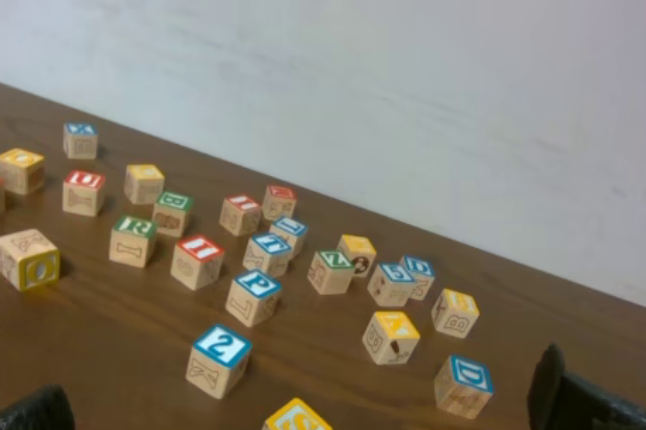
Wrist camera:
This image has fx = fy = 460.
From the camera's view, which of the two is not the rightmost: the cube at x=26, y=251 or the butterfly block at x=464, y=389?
the cube
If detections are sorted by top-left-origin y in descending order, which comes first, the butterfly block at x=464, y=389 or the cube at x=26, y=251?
the butterfly block
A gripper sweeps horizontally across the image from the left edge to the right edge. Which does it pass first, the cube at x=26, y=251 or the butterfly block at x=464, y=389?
the cube
